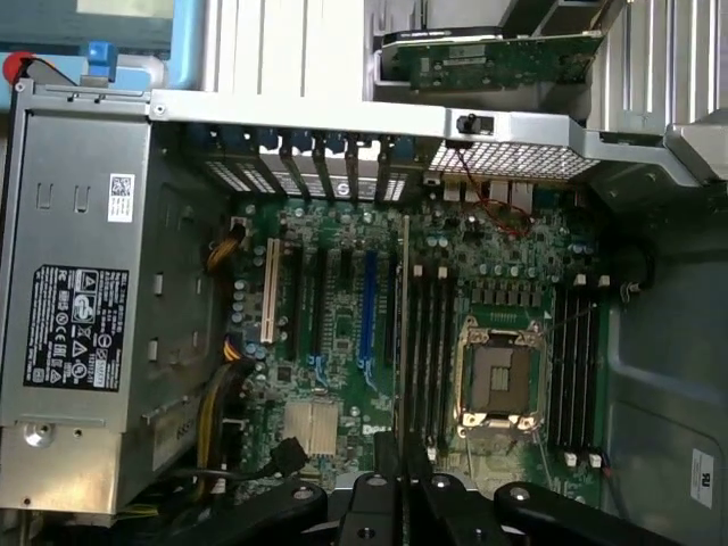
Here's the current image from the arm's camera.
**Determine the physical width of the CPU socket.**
about 3.1in

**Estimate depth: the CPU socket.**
about 14.9in

